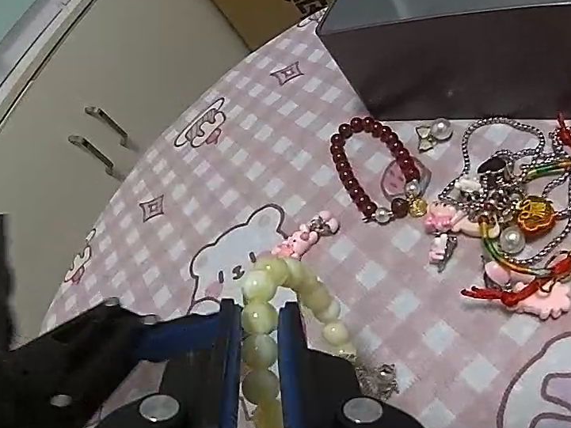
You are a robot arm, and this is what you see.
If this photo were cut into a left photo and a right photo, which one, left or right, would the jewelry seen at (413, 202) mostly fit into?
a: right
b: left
a
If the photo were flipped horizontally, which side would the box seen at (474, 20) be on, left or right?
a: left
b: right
a
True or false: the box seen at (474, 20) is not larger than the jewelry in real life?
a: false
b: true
a
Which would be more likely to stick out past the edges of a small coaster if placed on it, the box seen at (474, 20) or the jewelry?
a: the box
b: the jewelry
a
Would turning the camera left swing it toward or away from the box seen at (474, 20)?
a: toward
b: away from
b
